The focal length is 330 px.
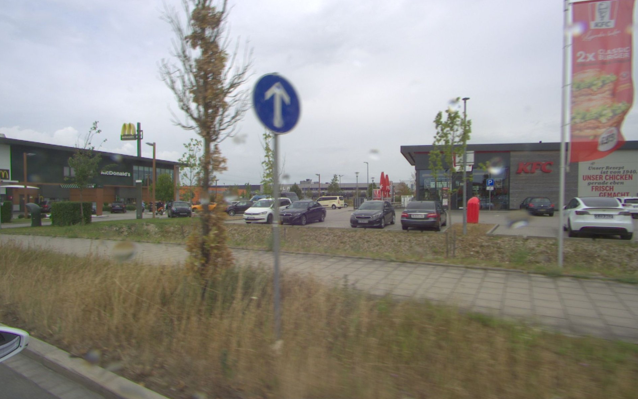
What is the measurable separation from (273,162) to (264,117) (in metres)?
10.1

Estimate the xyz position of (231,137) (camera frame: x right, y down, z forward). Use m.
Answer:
(-1.17, -0.79, 4.38)

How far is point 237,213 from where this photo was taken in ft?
103

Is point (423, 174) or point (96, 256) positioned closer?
point (96, 256)

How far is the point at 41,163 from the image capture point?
47.2 m

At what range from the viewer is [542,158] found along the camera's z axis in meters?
30.6

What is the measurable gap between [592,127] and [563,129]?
26.2 inches

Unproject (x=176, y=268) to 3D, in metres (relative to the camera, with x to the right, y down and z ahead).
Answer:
(-2.79, 1.29, 6.38)

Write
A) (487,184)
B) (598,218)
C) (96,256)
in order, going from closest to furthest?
1. (96,256)
2. (598,218)
3. (487,184)

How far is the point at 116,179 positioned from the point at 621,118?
217ft

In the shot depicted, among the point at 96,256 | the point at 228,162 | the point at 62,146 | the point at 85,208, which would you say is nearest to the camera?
the point at 228,162

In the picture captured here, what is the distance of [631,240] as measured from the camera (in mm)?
12207

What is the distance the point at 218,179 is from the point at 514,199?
1327 inches

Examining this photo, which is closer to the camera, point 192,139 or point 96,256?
point 96,256

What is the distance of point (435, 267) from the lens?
6850 mm

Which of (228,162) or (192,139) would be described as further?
(192,139)

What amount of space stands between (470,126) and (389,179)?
107 feet

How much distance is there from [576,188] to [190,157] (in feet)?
107

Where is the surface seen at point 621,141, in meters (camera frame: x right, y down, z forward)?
(7.63, -1.41, 8.28)

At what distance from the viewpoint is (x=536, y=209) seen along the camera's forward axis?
2530cm

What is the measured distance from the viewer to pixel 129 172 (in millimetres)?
60378

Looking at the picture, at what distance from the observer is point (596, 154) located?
852 cm

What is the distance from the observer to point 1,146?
42878mm
